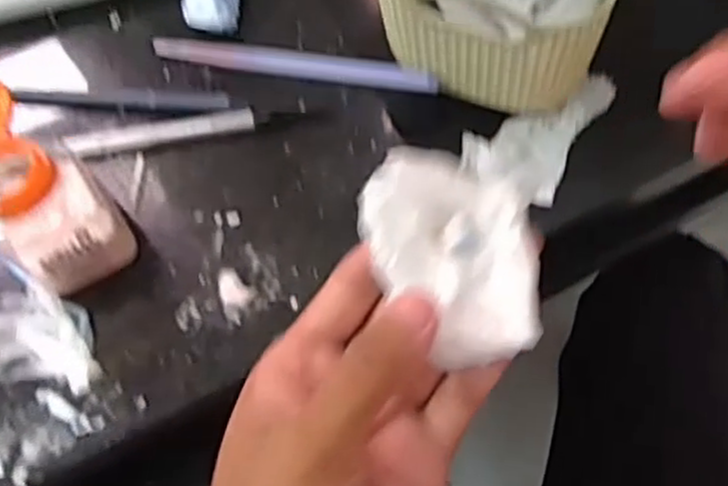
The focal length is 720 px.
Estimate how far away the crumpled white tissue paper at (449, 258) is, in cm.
23.1
